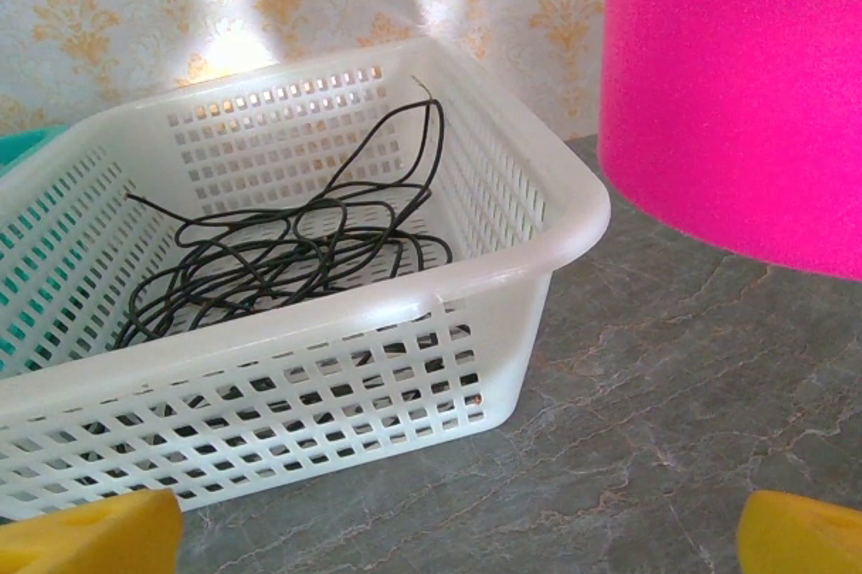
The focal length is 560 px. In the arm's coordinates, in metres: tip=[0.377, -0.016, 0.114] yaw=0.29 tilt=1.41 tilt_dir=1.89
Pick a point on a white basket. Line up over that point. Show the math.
White basket: pixel (219, 413)
Spot straight below the gripper: below the picture
Error right in the picture ≈ -0.082 m
Error up in the picture ≈ 0.066 m
Picture right, in the arm's axes = (cos(yaw), sin(yaw)) = (cos(0.29), sin(0.29)) = (0.958, 0.286)
Picture up, in the arm's axes = (-sin(yaw), cos(yaw)) = (-0.286, 0.958)
Move = error right × picture right + error up × picture up = -0.082 × (0.958, 0.286) + 0.066 × (-0.286, 0.958) = (-0.097, 0.040) m
Goal = tip + move = (0.377, -0.016) + (-0.097, 0.040) = (0.280, 0.024) m
Length of the move = √((-0.097)² + 0.040²) = 0.105 m
Lined up already (within 0.02 m)? 0.105 ≥ 0.02, so no
